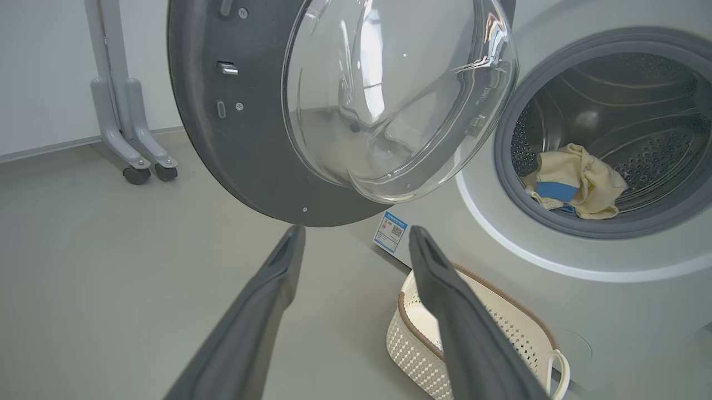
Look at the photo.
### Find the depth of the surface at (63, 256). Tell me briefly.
Estimated at 51.4 cm.

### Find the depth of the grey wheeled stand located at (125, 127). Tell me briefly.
Estimated at 78.4 cm.

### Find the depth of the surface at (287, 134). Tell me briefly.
Estimated at 28.5 cm.

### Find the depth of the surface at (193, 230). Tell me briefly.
Estimated at 66.5 cm.

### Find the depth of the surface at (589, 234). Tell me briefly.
Estimated at 47.5 cm.

